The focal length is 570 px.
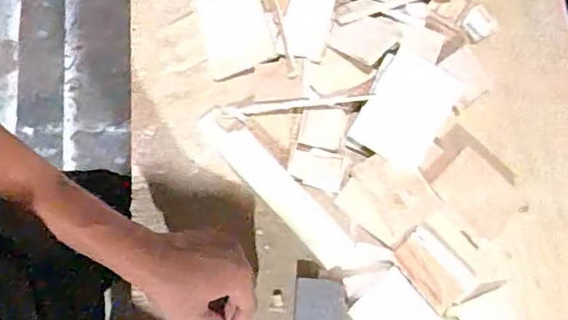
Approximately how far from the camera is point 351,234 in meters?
0.587

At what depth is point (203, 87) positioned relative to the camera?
63.9cm

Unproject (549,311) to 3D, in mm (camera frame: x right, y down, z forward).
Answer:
(268, 153, 576)

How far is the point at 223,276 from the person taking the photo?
0.507 metres

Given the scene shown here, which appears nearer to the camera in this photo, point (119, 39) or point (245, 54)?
point (245, 54)

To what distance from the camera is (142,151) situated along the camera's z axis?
625mm

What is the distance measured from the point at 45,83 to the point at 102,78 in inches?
5.81

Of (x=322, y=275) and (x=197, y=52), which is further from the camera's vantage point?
(x=197, y=52)

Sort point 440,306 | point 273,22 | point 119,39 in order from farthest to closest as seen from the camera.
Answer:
point 119,39, point 273,22, point 440,306

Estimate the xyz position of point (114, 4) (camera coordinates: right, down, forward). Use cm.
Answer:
(-45.6, -41.6, 151.7)

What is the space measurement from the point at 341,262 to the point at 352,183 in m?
0.083

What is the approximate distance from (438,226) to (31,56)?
1.264 metres

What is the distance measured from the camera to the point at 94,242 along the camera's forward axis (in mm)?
446

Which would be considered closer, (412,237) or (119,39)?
(412,237)

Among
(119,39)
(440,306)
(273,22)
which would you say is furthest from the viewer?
(119,39)

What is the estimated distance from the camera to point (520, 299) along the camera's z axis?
57.6 cm

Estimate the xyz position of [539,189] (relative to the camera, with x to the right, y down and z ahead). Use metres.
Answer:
(0.273, 0.031, 0.607)

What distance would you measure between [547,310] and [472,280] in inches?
3.20

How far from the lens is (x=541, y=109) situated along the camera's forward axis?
2.087ft

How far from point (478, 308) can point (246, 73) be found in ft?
1.140

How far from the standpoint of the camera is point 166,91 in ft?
2.100

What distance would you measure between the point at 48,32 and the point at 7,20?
4.89 inches

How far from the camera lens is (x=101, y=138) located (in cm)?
140.5
